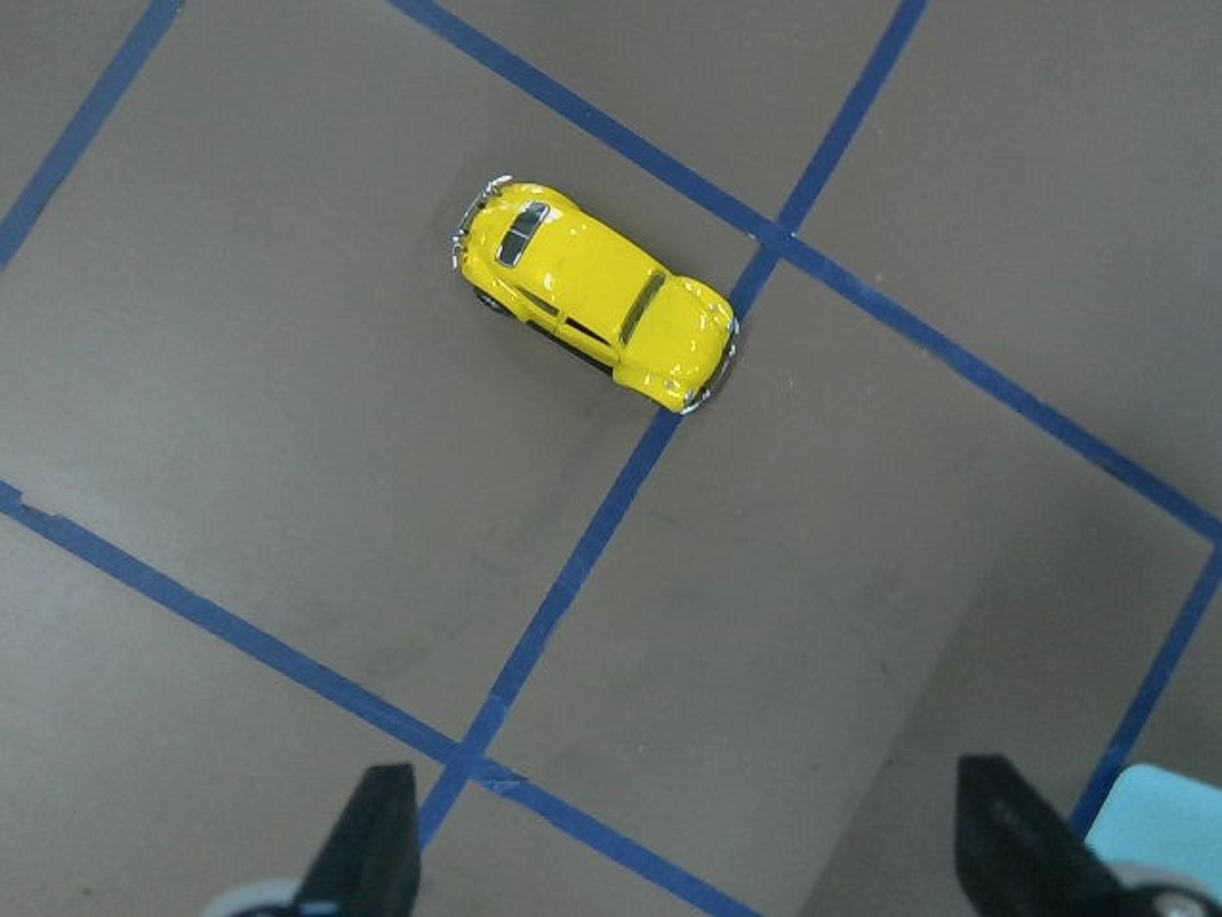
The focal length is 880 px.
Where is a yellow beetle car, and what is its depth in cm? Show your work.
Location: (541, 262)
Opposite edges: (464, 215), (726, 368)
Size in the image = √((726 - 464)² + (368 - 215)²) = 303 px
True size ≈ 11.6 cm
Distance from the camera = focal length × true size / size in the image = 880 × 11.6 / 303 = 33.7 cm
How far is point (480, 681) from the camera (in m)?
0.344
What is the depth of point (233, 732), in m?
0.333
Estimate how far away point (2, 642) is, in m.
0.324
